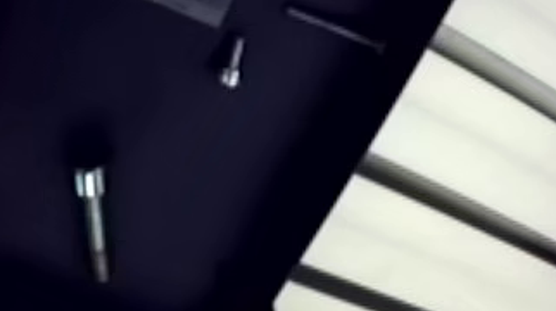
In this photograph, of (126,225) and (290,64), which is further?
(126,225)

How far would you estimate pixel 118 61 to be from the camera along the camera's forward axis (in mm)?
196

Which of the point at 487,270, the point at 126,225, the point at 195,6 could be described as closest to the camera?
the point at 195,6

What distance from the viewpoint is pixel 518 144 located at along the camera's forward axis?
0.225 meters

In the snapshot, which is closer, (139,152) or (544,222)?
(139,152)

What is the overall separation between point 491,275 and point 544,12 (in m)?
0.105

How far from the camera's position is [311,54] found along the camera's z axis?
0.653 ft

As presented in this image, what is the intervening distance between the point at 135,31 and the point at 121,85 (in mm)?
18

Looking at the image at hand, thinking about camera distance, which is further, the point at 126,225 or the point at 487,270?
the point at 487,270

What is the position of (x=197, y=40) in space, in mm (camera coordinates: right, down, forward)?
(-23, -34, 195)

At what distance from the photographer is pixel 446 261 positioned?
0.246m

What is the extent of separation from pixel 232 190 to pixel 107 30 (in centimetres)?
6.6

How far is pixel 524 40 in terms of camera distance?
0.682 feet

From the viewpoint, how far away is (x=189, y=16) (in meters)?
0.191

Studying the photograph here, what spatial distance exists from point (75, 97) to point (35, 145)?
2.3 cm

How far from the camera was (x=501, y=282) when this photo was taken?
252 mm

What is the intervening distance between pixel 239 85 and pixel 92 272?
0.084 m

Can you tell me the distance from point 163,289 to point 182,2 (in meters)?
0.105

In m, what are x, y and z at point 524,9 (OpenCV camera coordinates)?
(0.081, -0.048, 0.203)

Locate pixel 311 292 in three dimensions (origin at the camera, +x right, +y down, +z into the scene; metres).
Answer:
(0.013, 0.052, 0.249)

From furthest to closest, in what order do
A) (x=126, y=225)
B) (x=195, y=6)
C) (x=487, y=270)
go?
(x=487, y=270) > (x=126, y=225) > (x=195, y=6)

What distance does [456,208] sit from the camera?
0.792 feet

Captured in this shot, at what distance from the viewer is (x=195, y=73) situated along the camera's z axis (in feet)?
0.654
